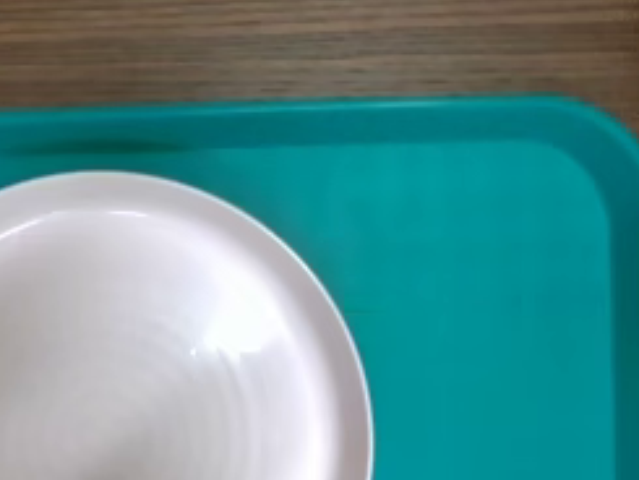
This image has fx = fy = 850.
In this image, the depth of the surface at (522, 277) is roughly 32.8 centimeters.
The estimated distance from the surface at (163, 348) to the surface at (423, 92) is 13.5 centimeters.
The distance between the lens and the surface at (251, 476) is 30.3 centimeters.
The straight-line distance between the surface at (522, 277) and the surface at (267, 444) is 11.3 centimeters.
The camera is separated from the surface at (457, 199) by 32.5 centimeters.
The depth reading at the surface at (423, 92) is 32.8 centimeters.
